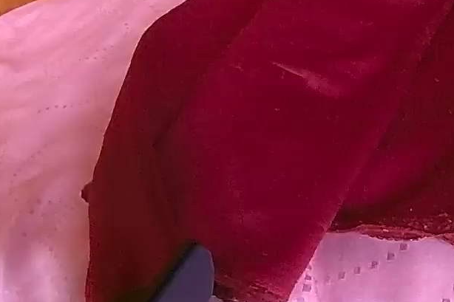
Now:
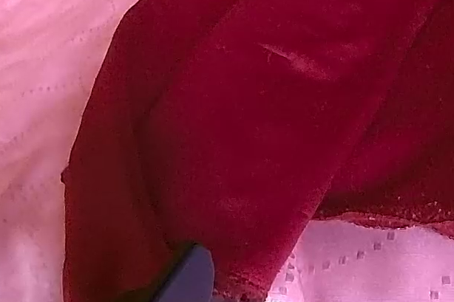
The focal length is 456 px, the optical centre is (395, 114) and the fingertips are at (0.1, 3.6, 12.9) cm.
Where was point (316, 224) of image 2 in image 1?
[332, 236]
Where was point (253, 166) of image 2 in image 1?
[271, 181]
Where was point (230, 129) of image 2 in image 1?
[248, 146]
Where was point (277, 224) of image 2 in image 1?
[294, 236]
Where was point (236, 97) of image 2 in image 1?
[254, 114]
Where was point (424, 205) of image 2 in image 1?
[435, 216]
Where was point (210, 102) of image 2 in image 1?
[229, 120]
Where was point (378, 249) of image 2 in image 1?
[392, 259]
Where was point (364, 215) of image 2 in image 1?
[377, 227]
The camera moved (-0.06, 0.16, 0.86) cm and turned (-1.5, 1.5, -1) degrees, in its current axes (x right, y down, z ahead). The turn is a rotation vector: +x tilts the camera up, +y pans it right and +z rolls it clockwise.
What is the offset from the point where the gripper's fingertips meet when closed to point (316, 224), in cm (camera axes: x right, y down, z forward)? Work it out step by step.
Same point in image 1: (332, 236)
Lens distortion: small
Corrected for the turn = (332, 236) rotated by (1.5, -1.5, 1) degrees = (318, 223)
Shift in x = 318 - 316 = 2 px, too small to triangulate
Estimated depth: about 21.3 cm
Right of the camera: about -3.8 cm
Down from the camera: about 5.3 cm
Offset = (right, down, depth) - fingertips = (-3.8, 5.3, 21.3) - (0.1, 3.6, 12.9) = (-3.9, 1.7, 8.4) cm
Between the fingers? no
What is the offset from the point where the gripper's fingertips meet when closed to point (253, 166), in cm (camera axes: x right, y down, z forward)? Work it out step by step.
Same point in image 1: (271, 181)
Lens distortion: small
Corrected for the turn = (271, 181) rotated by (1.5, -1.5, 1) degrees = (257, 167)
Shift in x = 257 - 253 = 4 px, too small to triangulate
Estimated depth: about 21.5 cm
Right of the camera: about -7.0 cm
Down from the camera: about 2.6 cm
Offset = (right, down, depth) - fingertips = (-7.0, 2.6, 21.5) - (0.1, 3.6, 12.9) = (-7.1, -1.0, 8.6) cm
Between the fingers? no
